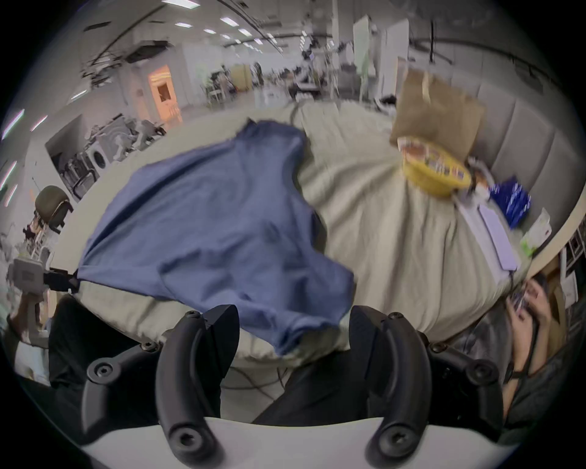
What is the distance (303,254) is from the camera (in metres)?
0.194

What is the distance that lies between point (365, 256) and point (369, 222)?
60 mm

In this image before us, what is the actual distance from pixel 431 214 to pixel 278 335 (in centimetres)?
29.9

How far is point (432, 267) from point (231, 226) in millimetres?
283

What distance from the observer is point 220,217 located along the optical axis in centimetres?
25.6

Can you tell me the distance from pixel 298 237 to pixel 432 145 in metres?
0.419

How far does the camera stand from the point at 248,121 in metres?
0.434

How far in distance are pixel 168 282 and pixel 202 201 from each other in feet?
0.542

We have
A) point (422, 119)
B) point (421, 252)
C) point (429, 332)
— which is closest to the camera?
point (429, 332)

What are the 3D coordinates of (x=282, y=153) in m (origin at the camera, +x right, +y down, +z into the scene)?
(-0.022, -0.172, 0.340)

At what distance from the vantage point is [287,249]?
193mm

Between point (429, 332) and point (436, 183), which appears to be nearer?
point (429, 332)

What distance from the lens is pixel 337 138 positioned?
16.68 inches

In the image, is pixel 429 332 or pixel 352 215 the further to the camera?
pixel 352 215

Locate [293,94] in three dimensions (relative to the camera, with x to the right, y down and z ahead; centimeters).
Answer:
(0.2, -315.1, 308.8)

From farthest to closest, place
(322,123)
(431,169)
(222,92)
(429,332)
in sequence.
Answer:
(222,92) > (322,123) > (431,169) > (429,332)

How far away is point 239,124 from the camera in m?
0.574

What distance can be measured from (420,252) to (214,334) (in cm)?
25.0

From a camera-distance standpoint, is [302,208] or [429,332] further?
[302,208]

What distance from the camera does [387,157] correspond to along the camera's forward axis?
1.169ft

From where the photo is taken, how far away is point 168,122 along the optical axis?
3.821 metres

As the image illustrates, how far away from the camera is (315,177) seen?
307mm

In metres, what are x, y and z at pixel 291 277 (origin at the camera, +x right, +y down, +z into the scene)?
(-0.002, 0.043, 0.170)
